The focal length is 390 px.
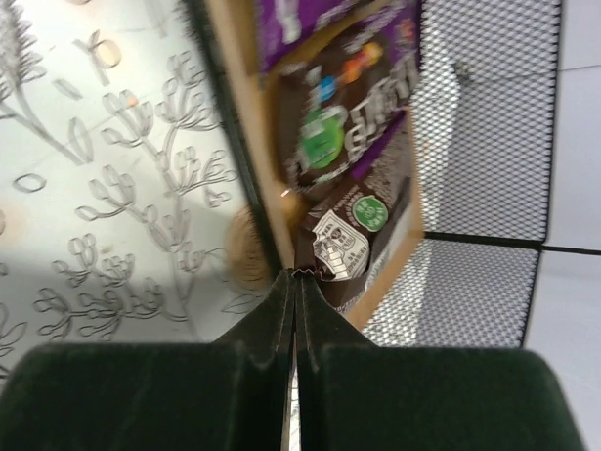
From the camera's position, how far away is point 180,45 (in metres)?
0.13

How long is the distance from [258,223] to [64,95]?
8.5cm

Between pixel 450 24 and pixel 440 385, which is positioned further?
pixel 450 24

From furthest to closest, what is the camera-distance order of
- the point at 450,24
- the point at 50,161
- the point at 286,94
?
1. the point at 450,24
2. the point at 286,94
3. the point at 50,161

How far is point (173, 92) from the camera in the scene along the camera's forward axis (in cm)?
12.5

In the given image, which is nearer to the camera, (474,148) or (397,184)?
(397,184)

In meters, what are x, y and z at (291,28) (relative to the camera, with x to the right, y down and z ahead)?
(-0.003, -0.067, 0.131)

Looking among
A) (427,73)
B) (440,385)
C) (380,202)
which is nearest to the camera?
(440,385)

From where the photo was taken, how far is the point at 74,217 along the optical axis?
0.339ft

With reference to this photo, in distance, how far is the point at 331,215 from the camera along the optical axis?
0.16m

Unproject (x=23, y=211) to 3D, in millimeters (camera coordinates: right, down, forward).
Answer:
(-68, -3, 93)

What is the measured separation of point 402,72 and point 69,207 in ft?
0.49

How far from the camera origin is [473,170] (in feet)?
1.14

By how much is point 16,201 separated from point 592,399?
1.339 ft

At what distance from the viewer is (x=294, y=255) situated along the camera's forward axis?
0.540 ft

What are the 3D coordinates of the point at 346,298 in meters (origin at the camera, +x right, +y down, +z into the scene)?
(0.019, 0.030, 0.155)

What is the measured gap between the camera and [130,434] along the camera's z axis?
0.03 metres

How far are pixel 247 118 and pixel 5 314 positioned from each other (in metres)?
0.09

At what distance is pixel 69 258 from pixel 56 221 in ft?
0.04

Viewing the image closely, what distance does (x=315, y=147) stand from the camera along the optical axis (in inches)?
5.83

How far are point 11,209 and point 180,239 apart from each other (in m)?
0.05

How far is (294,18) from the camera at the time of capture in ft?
0.42

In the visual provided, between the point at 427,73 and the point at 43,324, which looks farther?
the point at 427,73
